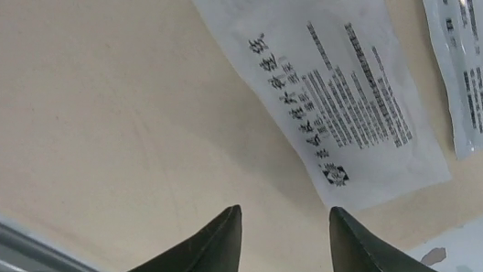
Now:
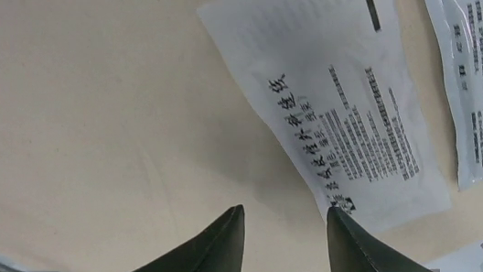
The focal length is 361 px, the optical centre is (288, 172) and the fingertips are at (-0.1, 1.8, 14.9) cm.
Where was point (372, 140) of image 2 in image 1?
[359, 103]
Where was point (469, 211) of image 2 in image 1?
[471, 182]
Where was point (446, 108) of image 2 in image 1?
[436, 68]
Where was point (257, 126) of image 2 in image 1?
[243, 91]
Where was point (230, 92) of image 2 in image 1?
[213, 54]
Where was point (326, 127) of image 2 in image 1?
[310, 90]
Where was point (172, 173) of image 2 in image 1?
[166, 142]
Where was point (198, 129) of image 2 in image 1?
[186, 95]
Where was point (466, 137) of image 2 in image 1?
[459, 100]
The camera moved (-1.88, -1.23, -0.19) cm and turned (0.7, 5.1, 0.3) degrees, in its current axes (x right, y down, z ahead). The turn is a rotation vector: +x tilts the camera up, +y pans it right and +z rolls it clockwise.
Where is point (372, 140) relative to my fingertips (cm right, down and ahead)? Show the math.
In image 1: (359, 103)
Lens distortion: small
Without the rotation = (359, 103) rotated by (-0.7, -5.1, -0.3) degrees = (326, 108)
Shift in x = 326 - 372 = -46 px
Pixels from centre = 326 - 288 = 38 px
Depth = (focal length · move right - pixels from centre · move ahead) / shift = (361 · (-1.88) - 38 · (-0.19)) / (-46) = (-678.68 - (-7.22)) / (-46) = -671.46 / (-46) = 14.6 cm
Right of the camera = (x - centre x) · depth / focal length = (372 - 288) · 14.6 / 361 = 3.4 cm
Down from the camera = (y - centre y) · depth / focal length = (140 - 172) · 14.6 / 361 = -1.3 cm
From the fingertips = (right, down, depth) - fingertips = (3.4, -1.3, 14.6) - (-0.1, 1.8, 14.9) = (3.5, -3.1, -0.3) cm
Is that point where the fingertips would close? no
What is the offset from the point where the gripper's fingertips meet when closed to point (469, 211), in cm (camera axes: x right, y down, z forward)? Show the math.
In image 1: (471, 182)
Lens distortion: small
Without the rotation = (471, 182) rotated by (-0.7, -5.1, -0.3) degrees = (432, 185)
Shift in x = 432 - 469 = -37 px
Pixels from centre = 432 - 288 = 144 px
Depth = (focal length · move right - pixels from centre · move ahead) / shift = (361 · (-1.88) - 144 · (-0.19)) / (-37) = (-678.68 - (-27.36)) / (-37) = -651.32 / (-37) = 17.6 cm
Right of the camera = (x - centre x) · depth / focal length = (469 - 288) · 17.6 / 361 = 8.8 cm
Down from the camera = (y - centre y) · depth / focal length = (211 - 172) · 17.6 / 361 = 1.9 cm
From the fingertips = (right, down, depth) - fingertips = (8.8, 1.9, 17.6) - (-0.1, 1.8, 14.9) = (8.9, 0.1, 2.7) cm
Is that point where the fingertips would close? no
